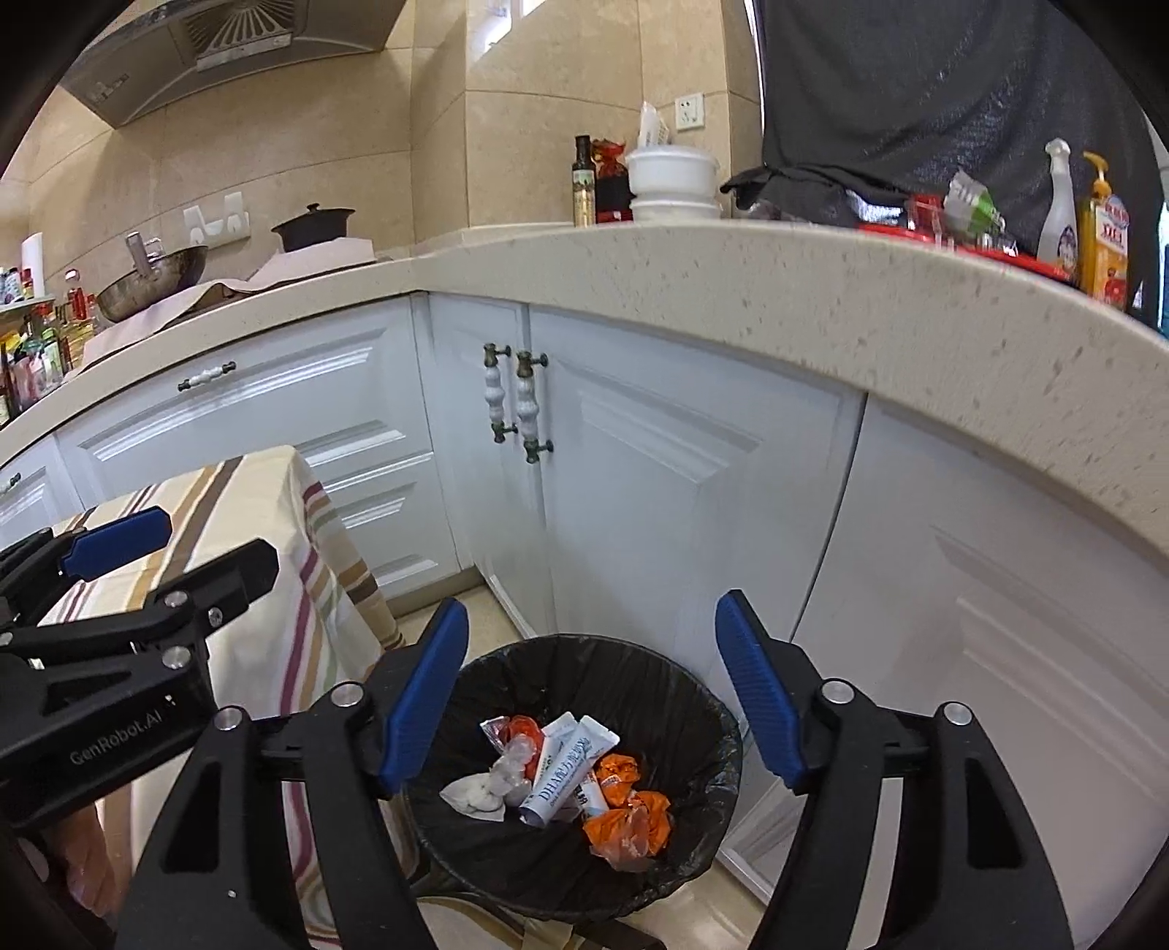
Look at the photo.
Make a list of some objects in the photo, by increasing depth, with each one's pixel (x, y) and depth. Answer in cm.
- orange wrapper: [619, 837]; 27.3 cm
- orange wrapper: [660, 828]; 28.4 cm
- striped tablecloth: [325, 620]; 30.3 cm
- white tube: [589, 797]; 33.5 cm
- black trash can: [687, 745]; 34.1 cm
- orange wrapper: [616, 774]; 35.5 cm
- white tube: [579, 752]; 35.6 cm
- orange wrapper: [516, 726]; 40.4 cm
- white lidded container: [660, 172]; 64.6 cm
- black cooking pot: [316, 226]; 70.0 cm
- dark glass bottle: [584, 168]; 70.5 cm
- white lidded container: [644, 210]; 71.2 cm

